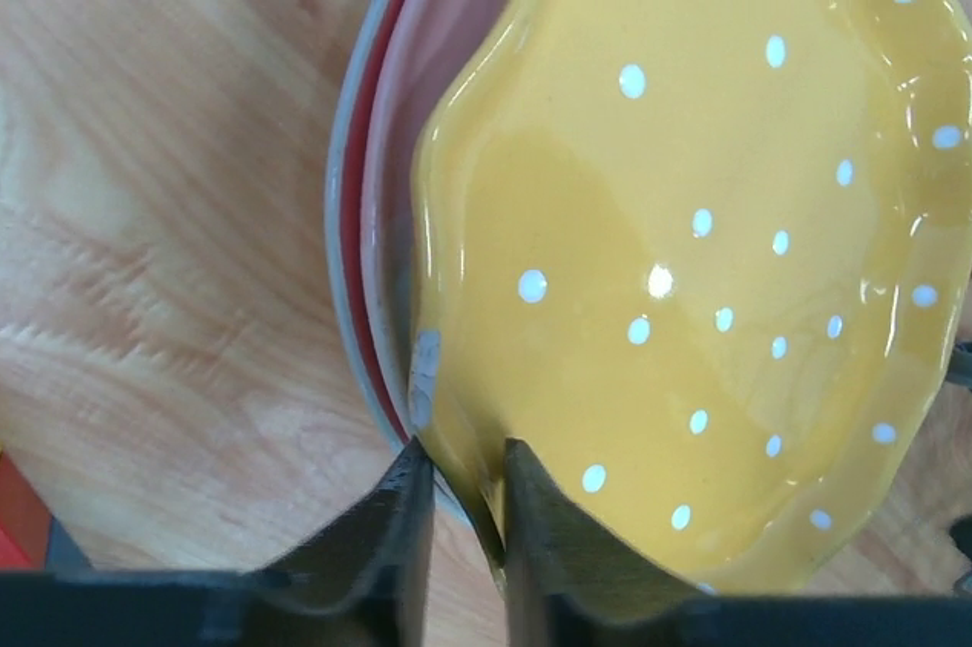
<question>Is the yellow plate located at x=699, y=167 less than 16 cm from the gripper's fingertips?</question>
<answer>Yes.</answer>
